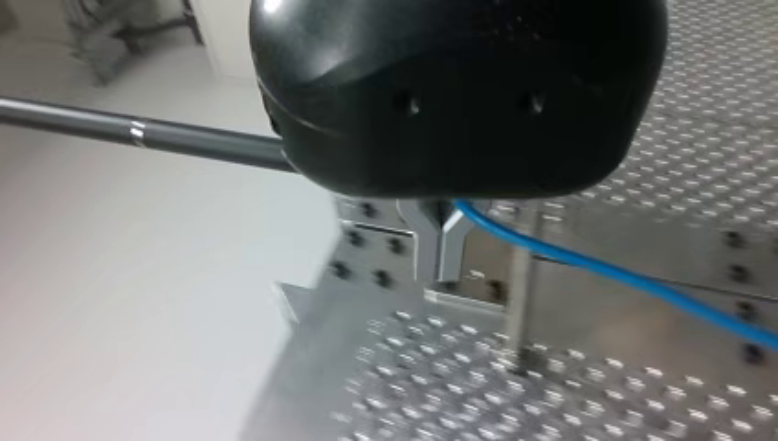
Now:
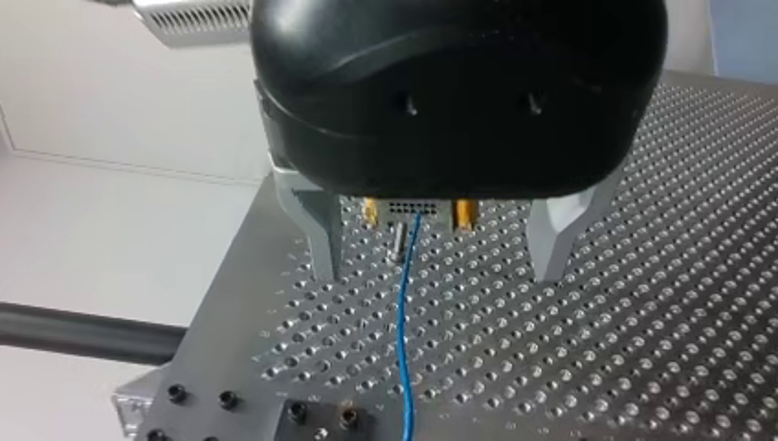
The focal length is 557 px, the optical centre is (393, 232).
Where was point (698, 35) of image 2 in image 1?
out of view
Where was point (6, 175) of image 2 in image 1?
[219, 101]
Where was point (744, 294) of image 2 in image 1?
out of view
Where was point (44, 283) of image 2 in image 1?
[252, 188]
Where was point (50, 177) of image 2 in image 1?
[253, 102]
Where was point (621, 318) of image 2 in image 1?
out of view
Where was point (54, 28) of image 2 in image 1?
out of view
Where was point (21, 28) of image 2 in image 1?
out of view
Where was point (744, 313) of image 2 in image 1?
out of view
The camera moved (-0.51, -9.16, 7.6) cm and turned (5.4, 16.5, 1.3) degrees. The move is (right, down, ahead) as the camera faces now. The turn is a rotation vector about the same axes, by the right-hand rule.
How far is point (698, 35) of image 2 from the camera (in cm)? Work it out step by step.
Match in image 1: out of view, so can't triangulate
Depth by eye ≈ 122.1 cm
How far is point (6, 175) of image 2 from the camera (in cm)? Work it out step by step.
Match in image 1: (219, 101)
Lens distortion: small
With the camera's turn undone = (219, 101) rotated by (-5.4, -16.5, -1.3) degrees = (22, 147)
Parallax in y = 147 − 175 = -28 px
Pixels from centre = 147 − 232 = -85 px
Depth = (focal length × move down − pixels from centre × move ahead) / parallax = (557 × (-9.16) − (-85) × 7.6) / (-28) = (-5102.12 − (-646)) / (-28) = -4456.12 / (-28) = 159.1 cm
